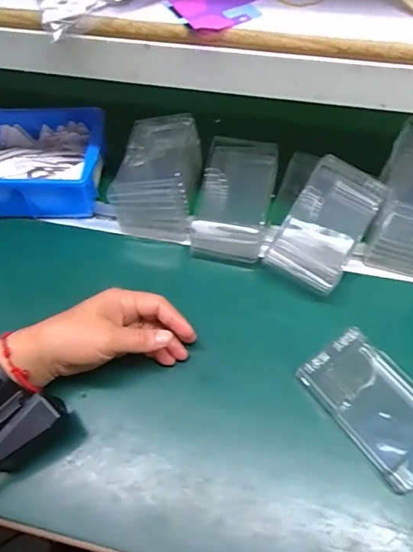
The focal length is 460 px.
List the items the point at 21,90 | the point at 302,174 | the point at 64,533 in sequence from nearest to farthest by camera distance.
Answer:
the point at 64,533, the point at 302,174, the point at 21,90

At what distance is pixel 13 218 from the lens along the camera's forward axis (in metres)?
0.53

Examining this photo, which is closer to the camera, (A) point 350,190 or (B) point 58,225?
(A) point 350,190

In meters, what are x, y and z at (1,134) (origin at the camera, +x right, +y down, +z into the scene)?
(-0.255, -0.176, 0.566)

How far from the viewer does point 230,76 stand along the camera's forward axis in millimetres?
559

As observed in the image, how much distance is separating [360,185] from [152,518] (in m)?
0.36

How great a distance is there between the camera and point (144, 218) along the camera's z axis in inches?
19.62

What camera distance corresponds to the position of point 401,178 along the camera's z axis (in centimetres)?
46.7

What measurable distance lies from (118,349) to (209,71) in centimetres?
34.3

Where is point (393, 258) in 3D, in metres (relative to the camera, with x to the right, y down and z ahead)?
(0.189, -0.018, 0.467)

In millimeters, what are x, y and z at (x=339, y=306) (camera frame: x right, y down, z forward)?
(135, 30, 471)

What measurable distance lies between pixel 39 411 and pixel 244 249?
0.804ft

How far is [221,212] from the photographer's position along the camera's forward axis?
0.53 m

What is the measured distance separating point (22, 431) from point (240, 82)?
1.497 ft

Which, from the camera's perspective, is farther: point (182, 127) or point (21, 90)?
point (21, 90)

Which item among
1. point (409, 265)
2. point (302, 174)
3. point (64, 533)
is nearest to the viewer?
point (64, 533)

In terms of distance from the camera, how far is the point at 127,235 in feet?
1.69

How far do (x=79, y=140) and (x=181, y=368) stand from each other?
29.4cm

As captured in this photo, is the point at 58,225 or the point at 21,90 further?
the point at 21,90

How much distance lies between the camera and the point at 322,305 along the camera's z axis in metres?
0.47

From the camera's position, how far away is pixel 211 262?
1.625ft

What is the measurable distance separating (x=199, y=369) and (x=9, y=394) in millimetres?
165

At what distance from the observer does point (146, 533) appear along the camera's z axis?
36.8 centimetres
